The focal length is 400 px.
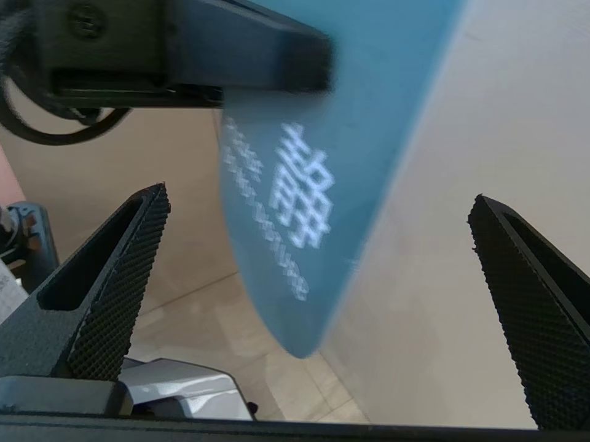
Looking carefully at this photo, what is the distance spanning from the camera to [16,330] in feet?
0.218

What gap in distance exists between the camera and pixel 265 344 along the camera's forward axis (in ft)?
3.090

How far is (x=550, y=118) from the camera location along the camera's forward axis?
0.935ft

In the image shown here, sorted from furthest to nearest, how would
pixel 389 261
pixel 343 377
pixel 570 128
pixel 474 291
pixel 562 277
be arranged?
pixel 343 377
pixel 389 261
pixel 474 291
pixel 570 128
pixel 562 277

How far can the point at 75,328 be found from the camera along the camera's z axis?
0.221 ft

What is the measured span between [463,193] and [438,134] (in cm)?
6.2

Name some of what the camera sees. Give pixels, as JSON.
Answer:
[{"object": "sign", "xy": [355, 92]}]

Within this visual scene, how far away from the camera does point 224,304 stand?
101.8 cm

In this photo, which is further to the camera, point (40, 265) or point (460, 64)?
point (40, 265)

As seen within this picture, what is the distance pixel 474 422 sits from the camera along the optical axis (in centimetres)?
52.1

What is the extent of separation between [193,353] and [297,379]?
25.7 centimetres

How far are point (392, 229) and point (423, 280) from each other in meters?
0.073

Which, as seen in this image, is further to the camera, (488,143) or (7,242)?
(7,242)

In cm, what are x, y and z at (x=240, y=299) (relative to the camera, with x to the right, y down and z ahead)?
(-14.2, 20.4, 102.6)

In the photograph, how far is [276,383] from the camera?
87.6cm

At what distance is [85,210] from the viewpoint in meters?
0.753

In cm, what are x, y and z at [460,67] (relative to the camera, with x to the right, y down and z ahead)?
(13.8, -12.8, 33.4)

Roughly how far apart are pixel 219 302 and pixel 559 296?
3.261 ft
